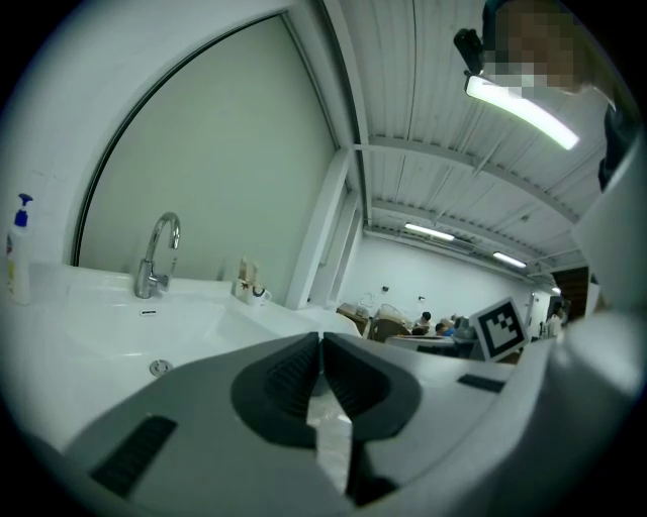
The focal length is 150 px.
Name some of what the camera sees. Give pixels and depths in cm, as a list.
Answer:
- cup [257, 296]: 62.5 cm

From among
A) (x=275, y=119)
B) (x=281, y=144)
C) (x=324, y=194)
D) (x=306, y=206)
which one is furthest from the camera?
(x=324, y=194)

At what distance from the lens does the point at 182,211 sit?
1.589 ft

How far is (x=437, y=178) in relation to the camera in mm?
1884

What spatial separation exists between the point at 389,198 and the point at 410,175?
85.2cm

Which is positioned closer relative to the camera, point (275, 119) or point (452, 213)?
point (275, 119)

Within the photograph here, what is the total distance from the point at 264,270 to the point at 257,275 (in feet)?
1.552

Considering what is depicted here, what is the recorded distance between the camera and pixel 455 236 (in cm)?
306.2

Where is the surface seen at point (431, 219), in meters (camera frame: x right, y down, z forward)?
(2.296, -0.814, 2.772)

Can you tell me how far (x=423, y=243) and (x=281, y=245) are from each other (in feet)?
13.013

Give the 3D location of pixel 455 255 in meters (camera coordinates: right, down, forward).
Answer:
(3.669, -0.058, 3.425)

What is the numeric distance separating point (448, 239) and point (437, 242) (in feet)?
1.015

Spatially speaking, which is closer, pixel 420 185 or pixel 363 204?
pixel 420 185

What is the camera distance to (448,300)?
3.617 meters

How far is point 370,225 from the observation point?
4155 mm

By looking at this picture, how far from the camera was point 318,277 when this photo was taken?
98.69 inches

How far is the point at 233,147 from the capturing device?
0.594 m

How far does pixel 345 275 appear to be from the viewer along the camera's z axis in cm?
325.3
